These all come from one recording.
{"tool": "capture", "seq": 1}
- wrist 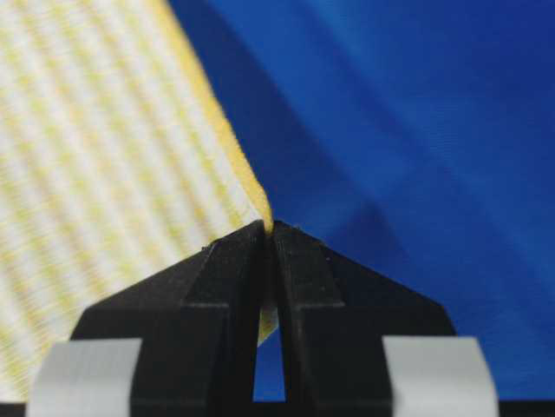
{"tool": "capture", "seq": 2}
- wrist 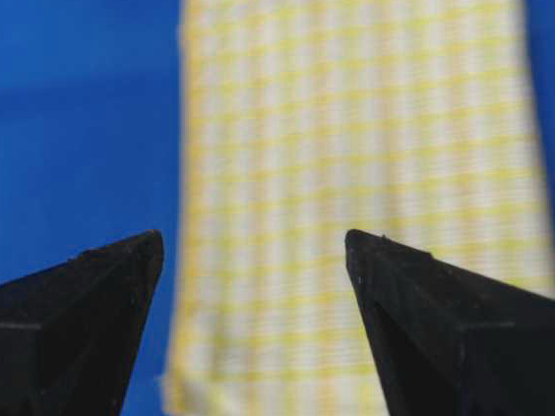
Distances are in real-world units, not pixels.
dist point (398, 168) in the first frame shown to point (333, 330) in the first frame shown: 6.3 inches.
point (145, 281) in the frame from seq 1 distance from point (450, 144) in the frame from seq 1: 6.7 inches.
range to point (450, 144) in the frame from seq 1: 9.2 inches.
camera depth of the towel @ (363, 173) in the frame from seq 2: 9.8 inches.
